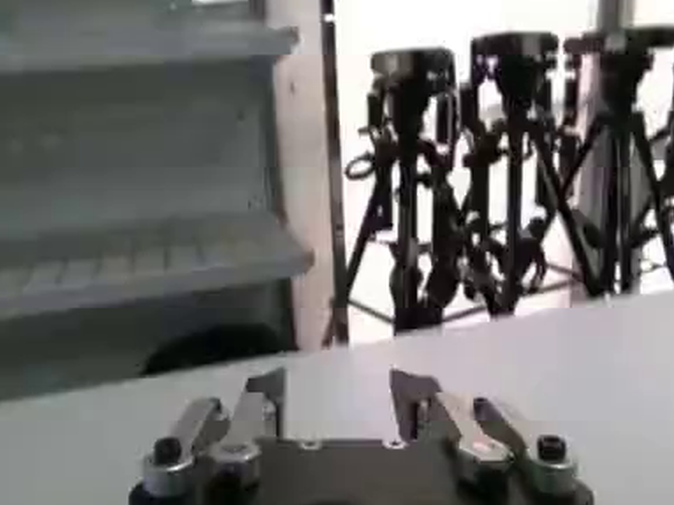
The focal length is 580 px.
I wonder if the point at (141, 410) is further away from the camera than the point at (46, 62).

no

From where this photo was taken, how far away is the point at (395, 9)? In m, please. No need to be exact.

1.5

Find the distance between the point at (395, 9) and the point at (141, 410). In m, please. No need to be exact.

1.4

Estimate the distance between the camera and the point at (233, 243). In m, please. No need to be exact.

1.1

